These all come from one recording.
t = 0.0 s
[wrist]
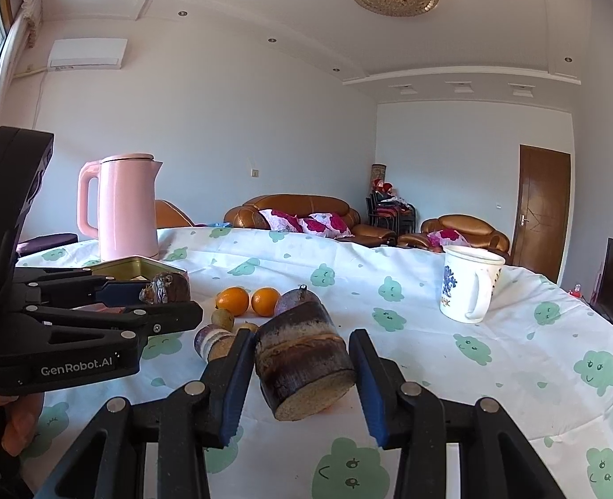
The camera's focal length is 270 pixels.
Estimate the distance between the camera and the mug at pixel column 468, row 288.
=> It's roughly 31.9 centimetres from the lens.
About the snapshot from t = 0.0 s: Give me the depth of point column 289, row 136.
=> Looks like 335.5 centimetres.
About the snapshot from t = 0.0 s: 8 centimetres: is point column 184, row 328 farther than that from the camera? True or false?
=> True.
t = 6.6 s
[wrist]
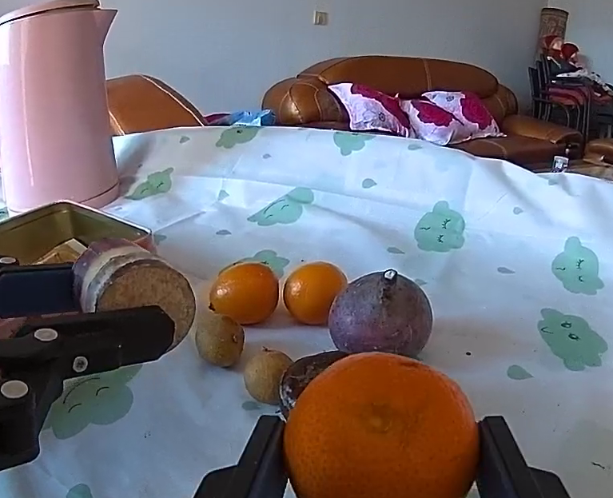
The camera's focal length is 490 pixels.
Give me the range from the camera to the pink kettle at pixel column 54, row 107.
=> 44.4 centimetres, roughly.
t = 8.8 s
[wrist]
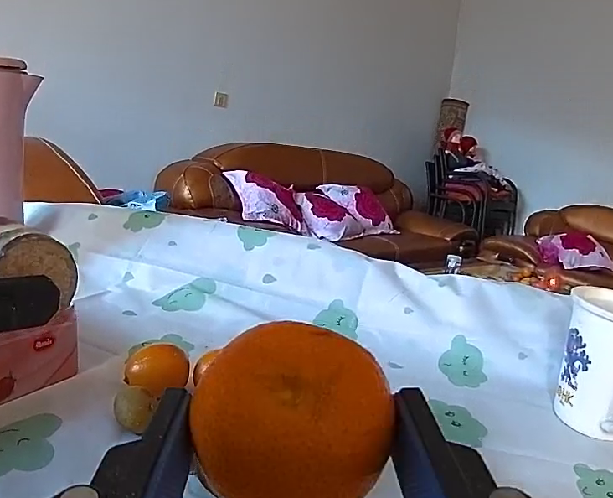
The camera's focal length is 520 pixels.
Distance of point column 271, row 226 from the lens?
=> Looks like 251.5 centimetres.
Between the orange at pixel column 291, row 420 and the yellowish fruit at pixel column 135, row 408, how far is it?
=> About 19.4 centimetres, straight-line.
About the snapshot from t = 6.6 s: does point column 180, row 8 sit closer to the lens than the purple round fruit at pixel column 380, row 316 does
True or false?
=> False.
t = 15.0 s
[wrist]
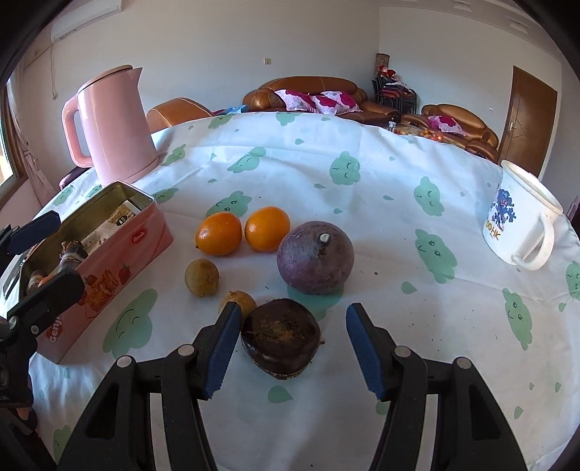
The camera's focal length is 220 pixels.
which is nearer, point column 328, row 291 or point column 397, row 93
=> Looks like point column 328, row 291.
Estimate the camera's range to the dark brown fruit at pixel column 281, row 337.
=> Maybe 10.9 centimetres.
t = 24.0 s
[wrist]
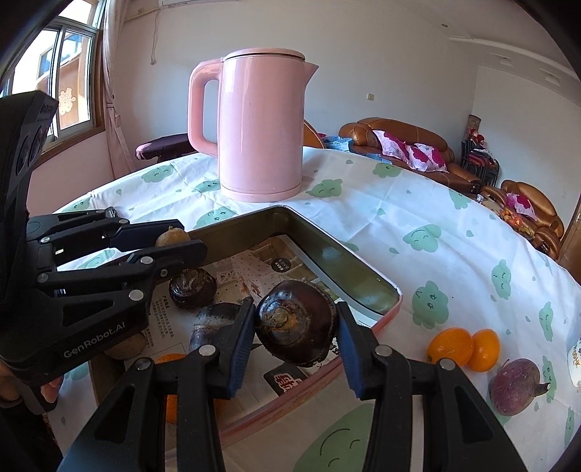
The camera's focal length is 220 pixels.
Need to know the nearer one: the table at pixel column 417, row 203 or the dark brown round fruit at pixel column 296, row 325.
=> The dark brown round fruit, it seems.
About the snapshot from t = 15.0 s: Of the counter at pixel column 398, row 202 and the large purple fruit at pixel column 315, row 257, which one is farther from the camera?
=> That would be the counter.
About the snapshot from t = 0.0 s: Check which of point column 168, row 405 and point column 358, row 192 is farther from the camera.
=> Point column 358, row 192.
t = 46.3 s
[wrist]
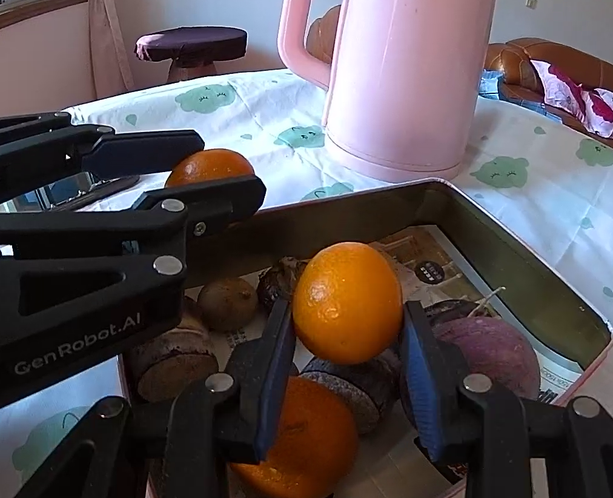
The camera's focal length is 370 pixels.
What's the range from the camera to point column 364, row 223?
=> It's 22.1 centimetres away.
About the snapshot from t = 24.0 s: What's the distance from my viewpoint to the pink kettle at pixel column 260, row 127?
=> Close to 26.7 centimetres.
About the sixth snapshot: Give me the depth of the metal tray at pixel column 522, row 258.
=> Its depth is about 17.9 centimetres.
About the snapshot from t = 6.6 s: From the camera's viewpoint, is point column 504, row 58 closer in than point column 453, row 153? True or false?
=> False.
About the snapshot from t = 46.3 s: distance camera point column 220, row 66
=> Maybe 205.2 centimetres.
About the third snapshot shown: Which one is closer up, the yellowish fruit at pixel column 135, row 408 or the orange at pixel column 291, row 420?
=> The orange.
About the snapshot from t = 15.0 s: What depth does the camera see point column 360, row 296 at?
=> Roughly 15.4 centimetres from the viewpoint.
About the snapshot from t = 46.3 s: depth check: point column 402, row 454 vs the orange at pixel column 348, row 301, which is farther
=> Point column 402, row 454 is further away.
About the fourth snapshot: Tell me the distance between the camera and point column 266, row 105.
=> 204.4 centimetres or so.
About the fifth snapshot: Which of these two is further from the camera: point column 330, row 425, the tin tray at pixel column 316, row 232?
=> The tin tray at pixel column 316, row 232 is more distant.
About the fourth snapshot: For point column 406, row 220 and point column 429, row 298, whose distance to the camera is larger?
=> Point column 406, row 220 is the more distant one.
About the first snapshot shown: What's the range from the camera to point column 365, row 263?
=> It's about 48.5 centimetres away.
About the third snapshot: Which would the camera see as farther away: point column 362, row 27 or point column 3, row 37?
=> Point column 362, row 27 is further away.
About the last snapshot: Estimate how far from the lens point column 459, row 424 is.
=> Around 6.8 centimetres.
